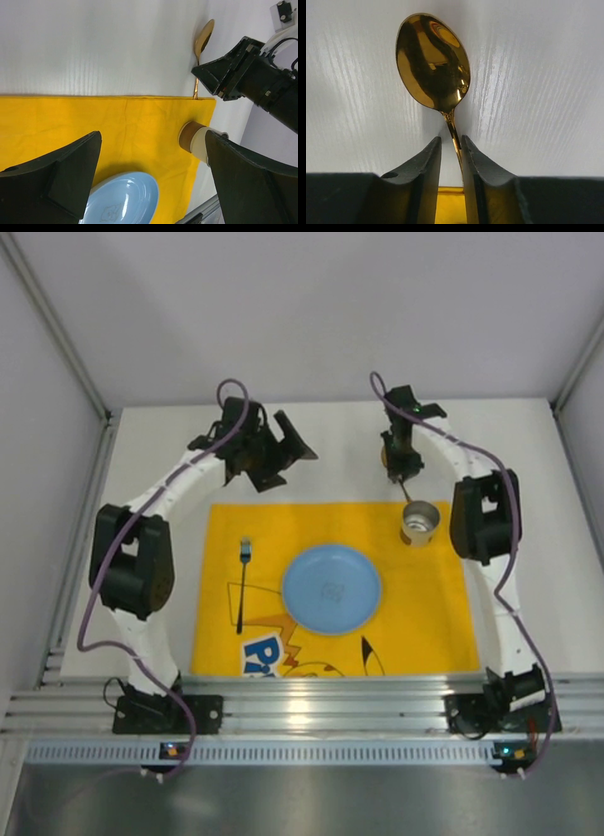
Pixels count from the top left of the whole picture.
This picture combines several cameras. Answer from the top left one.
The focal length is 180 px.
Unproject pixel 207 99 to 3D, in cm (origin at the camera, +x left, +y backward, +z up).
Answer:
(-13.4, -43.2, 3.0)

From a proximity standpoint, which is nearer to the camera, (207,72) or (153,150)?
(207,72)

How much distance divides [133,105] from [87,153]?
173mm

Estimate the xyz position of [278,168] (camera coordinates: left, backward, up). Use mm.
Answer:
(-52, -73, -23)

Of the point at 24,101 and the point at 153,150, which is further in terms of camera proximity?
the point at 153,150

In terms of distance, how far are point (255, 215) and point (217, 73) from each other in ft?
0.884

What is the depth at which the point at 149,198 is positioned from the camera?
376 millimetres

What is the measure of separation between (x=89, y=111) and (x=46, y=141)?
6.2 centimetres

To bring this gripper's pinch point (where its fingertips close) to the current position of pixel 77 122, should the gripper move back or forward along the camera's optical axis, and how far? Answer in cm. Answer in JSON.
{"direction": "forward", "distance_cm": 8.7}

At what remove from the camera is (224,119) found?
535 mm

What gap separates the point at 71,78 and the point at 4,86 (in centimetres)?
6.4

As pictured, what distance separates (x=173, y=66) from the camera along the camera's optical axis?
325 millimetres

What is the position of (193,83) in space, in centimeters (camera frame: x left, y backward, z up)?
(-8.7, -37.8, 5.9)

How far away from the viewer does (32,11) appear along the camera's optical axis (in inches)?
6.83

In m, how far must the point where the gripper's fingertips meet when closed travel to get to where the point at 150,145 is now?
0.200

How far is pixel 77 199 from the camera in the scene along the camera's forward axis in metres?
0.105

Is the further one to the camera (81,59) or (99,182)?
(99,182)

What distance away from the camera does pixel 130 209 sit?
36.3cm

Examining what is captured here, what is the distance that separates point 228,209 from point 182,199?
0.452m

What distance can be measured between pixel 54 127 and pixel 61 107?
25 mm

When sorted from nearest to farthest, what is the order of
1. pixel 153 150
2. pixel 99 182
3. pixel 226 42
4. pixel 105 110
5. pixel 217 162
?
pixel 217 162, pixel 105 110, pixel 99 182, pixel 153 150, pixel 226 42

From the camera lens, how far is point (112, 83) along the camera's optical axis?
0.254 meters

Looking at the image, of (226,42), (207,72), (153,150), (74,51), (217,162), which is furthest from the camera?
(226,42)

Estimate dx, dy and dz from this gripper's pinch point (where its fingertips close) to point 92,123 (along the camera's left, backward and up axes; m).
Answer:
(0.082, -0.101, 0.005)

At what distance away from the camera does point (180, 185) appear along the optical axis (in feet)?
1.572

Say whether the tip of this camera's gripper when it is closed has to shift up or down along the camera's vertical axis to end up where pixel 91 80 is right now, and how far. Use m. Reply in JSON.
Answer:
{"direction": "up", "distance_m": 0.059}

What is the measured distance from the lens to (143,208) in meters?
0.380
